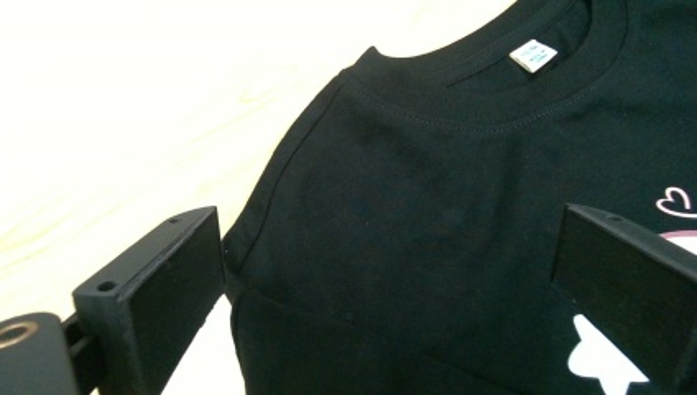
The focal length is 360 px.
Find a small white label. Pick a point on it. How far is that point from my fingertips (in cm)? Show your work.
Where the fingertips would meet: at (379, 221), depth ≈ 11.4 cm
Small white label: at (533, 55), depth ≈ 16.6 cm
Forward = object depth − fingertip depth = 16.6 − 11.4 = 5.2 cm
Right of the fingertips ≈ 7.7 cm
Down from the fingertips ≈ -7.4 cm
Distance = √(forward² + right² + down²) = √(5.2² + 7.7² + (-7.4)²) = 11.9 cm
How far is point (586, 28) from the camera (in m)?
0.170
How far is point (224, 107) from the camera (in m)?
0.169
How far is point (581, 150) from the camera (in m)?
0.146
